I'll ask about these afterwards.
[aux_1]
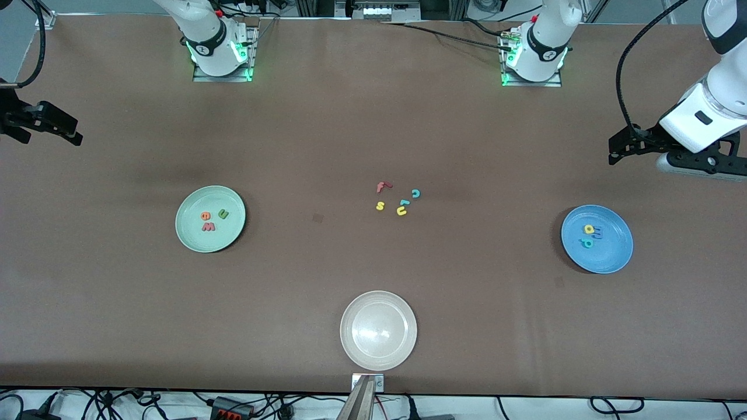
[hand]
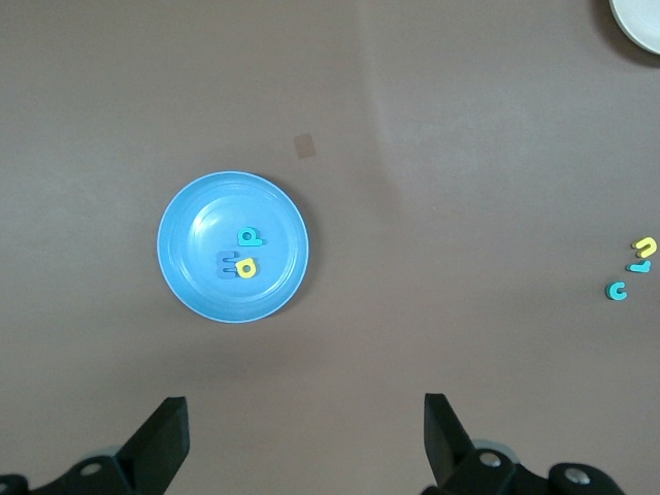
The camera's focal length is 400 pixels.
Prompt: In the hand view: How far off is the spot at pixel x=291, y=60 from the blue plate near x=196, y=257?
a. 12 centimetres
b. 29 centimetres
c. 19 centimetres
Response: b

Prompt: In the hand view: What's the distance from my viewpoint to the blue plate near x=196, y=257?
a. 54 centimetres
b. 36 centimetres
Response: a

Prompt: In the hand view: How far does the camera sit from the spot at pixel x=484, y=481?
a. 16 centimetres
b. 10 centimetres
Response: b

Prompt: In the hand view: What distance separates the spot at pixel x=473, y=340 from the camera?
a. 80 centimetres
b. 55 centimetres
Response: b

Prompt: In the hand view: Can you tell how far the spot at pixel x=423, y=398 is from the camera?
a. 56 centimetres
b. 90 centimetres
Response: a

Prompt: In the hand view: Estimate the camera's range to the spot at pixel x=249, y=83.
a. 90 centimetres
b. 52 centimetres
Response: b

